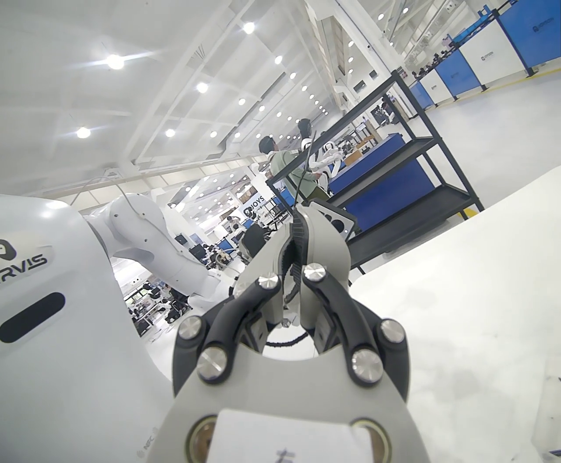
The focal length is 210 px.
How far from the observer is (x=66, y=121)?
9.476ft

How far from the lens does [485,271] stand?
0.35 meters

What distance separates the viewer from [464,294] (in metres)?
0.35

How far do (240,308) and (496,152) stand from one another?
303.4cm

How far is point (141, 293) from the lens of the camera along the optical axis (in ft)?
14.16

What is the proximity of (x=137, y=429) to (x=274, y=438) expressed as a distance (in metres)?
0.37

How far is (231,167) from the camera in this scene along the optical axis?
6.16 m

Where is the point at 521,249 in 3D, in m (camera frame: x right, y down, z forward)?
(0.401, 0.047, 0.337)

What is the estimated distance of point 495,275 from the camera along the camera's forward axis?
33.5 centimetres

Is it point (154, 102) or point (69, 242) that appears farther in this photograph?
point (154, 102)

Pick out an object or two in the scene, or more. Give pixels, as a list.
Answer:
- zip tie (304, 174)

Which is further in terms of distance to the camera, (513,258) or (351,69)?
(351,69)

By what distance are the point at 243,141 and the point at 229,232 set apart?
2.76 meters

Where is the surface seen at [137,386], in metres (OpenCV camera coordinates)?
(-0.218, 0.241, 0.281)

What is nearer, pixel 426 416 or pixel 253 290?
pixel 253 290

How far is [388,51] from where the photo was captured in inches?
163.36

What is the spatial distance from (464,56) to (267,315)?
6.14 meters

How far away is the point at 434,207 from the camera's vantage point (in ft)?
3.83
